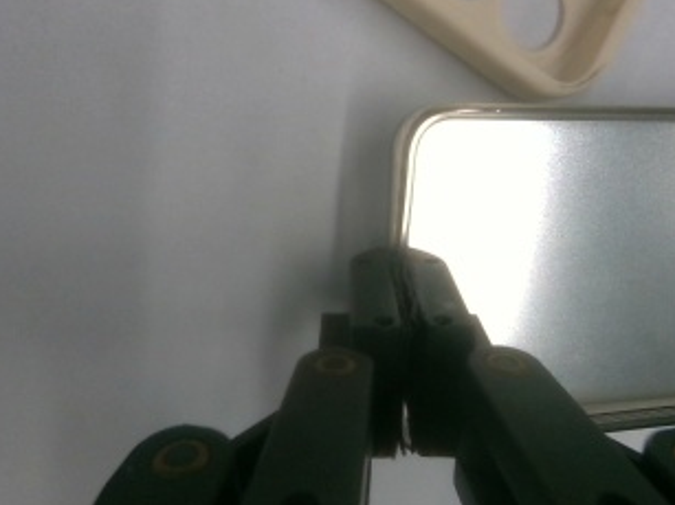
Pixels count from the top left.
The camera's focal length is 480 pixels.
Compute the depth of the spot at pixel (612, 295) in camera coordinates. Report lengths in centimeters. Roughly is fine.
Roughly 10 centimeters.
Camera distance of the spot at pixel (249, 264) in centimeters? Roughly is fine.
Roughly 11 centimeters.
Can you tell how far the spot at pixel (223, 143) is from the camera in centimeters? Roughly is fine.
Roughly 11 centimeters.
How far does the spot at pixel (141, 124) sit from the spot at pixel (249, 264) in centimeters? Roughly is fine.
Roughly 4 centimeters.
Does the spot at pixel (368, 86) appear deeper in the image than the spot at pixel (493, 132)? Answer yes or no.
Yes.
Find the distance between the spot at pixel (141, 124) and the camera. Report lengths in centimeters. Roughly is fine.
Roughly 10 centimeters.
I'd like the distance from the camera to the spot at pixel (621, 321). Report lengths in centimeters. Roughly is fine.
Roughly 10 centimeters.
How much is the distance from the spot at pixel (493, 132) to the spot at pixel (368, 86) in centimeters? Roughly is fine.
Roughly 4 centimeters.
